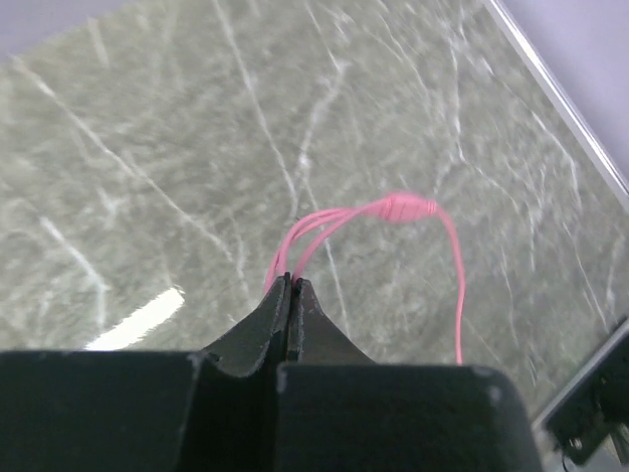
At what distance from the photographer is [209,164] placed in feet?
1.492

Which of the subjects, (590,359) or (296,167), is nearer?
(296,167)

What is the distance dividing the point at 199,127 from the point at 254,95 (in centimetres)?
7.8

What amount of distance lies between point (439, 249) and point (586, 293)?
233mm

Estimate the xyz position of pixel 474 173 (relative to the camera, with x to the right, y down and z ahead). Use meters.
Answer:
(0.217, -0.084, 0.533)

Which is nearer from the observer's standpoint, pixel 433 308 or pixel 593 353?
pixel 433 308

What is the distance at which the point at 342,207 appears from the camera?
484 millimetres

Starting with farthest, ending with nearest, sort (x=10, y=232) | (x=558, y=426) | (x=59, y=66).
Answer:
(x=558, y=426) > (x=59, y=66) > (x=10, y=232)

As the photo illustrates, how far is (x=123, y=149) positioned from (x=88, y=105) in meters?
0.062

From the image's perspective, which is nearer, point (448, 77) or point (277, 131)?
point (277, 131)

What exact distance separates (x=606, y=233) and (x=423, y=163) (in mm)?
301

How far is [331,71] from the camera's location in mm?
505

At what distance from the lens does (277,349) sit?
0.082 meters

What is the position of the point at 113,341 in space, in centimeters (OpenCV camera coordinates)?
(-21.2, 11.1, 40.8)

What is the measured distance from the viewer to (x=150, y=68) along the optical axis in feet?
1.488

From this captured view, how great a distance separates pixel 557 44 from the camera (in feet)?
1.949

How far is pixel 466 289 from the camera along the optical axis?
1.664 ft

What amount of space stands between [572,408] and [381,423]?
621 millimetres

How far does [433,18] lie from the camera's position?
0.551 metres

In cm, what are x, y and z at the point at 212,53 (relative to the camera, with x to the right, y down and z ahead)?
(-12.3, -21.9, 47.3)

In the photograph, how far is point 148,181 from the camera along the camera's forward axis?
43.7 centimetres

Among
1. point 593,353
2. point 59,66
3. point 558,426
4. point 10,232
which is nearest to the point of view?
point 10,232

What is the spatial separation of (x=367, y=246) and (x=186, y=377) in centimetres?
45.6
